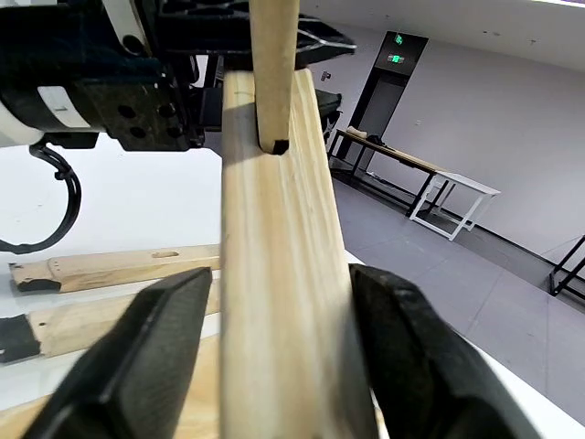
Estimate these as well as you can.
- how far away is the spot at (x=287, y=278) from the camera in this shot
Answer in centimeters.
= 8.4
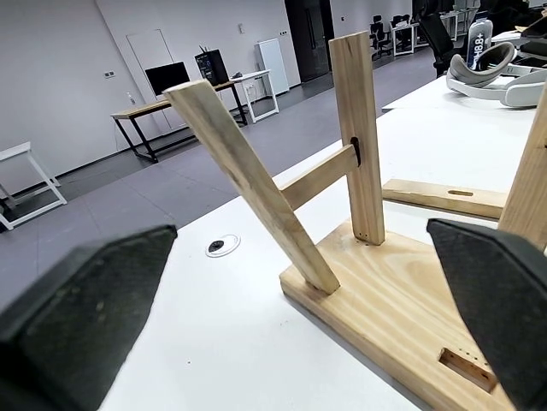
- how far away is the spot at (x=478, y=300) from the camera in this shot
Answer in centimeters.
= 7.2
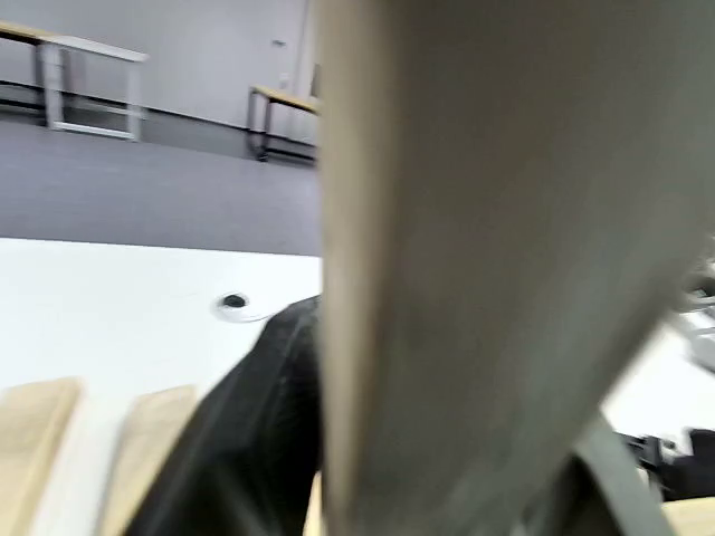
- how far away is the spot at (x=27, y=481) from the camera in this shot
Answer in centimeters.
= 19.5
